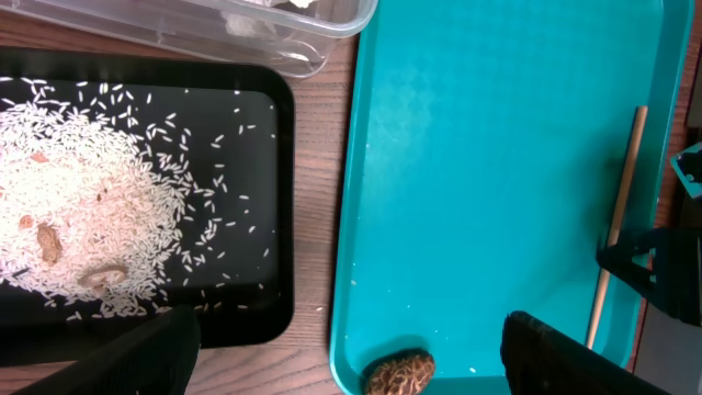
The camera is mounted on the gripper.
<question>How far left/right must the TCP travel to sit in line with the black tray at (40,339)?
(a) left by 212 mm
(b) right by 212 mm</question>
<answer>(a) left by 212 mm</answer>
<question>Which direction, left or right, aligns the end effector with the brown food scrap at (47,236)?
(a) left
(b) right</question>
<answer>(a) left</answer>
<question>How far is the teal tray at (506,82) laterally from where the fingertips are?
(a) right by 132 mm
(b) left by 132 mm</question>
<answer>(a) right by 132 mm</answer>
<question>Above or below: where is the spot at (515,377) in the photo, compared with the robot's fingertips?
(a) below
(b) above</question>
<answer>(a) below</answer>
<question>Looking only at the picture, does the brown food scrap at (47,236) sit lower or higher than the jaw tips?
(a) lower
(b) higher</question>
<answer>(b) higher</answer>
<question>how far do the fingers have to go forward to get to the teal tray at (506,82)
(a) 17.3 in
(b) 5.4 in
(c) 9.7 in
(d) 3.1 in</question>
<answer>(c) 9.7 in</answer>
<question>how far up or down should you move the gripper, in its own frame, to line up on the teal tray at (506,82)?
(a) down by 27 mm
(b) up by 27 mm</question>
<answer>(b) up by 27 mm</answer>
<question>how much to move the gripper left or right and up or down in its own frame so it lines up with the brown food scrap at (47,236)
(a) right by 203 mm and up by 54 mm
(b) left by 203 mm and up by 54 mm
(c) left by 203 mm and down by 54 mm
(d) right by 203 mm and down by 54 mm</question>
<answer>(c) left by 203 mm and down by 54 mm</answer>
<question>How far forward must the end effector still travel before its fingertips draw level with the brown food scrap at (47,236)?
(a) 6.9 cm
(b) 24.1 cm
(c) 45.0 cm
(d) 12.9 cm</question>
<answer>(d) 12.9 cm</answer>
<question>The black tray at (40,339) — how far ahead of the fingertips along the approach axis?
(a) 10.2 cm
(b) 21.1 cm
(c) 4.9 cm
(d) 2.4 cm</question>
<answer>(a) 10.2 cm</answer>
